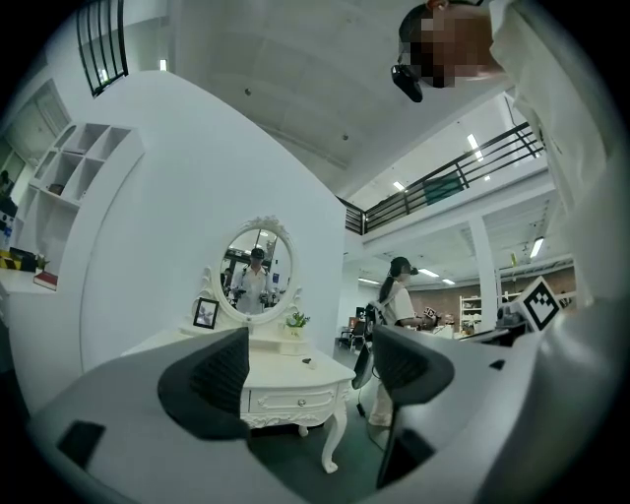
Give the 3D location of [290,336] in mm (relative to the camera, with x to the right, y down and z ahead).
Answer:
(-137, 486, 796)

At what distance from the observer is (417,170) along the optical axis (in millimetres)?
3682

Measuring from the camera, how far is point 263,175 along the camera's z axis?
1085 millimetres

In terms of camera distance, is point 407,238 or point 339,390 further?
point 407,238

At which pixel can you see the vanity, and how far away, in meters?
(290, 378), 0.514 meters

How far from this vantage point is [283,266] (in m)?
1.025

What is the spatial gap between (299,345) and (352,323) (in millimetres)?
3673

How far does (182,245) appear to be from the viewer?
0.717 m

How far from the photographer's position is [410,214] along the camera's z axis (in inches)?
101.01

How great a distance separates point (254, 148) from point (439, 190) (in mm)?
3364

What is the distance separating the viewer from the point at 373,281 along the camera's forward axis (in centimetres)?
499.8

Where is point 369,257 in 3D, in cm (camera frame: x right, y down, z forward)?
(137.4, 10.3, 355.2)

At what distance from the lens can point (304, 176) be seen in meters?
1.301

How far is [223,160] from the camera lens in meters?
0.948

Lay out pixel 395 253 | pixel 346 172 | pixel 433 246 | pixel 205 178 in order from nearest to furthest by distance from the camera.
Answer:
pixel 205 178 < pixel 433 246 < pixel 395 253 < pixel 346 172

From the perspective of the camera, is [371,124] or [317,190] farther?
[371,124]

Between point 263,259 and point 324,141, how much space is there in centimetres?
468.4

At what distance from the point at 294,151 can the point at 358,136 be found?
6.889 ft
